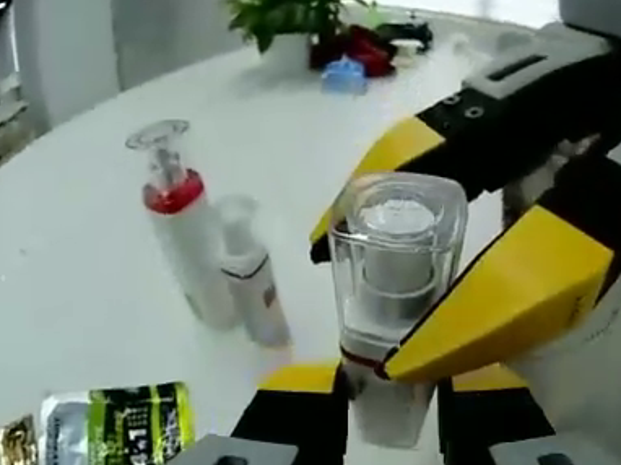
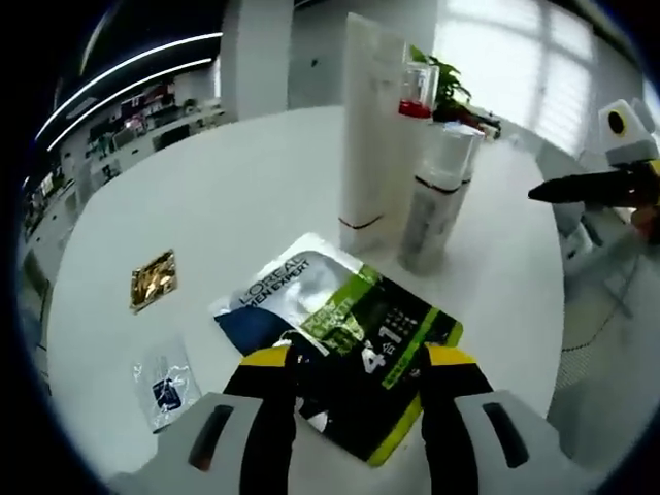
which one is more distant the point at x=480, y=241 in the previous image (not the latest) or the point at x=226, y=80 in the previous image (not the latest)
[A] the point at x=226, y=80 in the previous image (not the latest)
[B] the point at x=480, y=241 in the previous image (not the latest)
A
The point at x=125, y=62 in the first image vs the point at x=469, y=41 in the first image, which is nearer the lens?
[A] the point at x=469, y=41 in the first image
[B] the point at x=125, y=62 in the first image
A
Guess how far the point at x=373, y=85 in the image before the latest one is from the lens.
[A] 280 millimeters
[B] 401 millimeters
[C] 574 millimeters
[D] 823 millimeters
D
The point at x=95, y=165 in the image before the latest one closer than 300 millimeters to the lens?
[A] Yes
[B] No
B
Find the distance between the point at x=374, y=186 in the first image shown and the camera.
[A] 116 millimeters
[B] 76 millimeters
B
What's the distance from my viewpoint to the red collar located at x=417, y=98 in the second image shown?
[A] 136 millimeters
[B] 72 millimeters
A
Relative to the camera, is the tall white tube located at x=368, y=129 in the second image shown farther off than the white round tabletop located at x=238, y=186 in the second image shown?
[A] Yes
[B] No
B
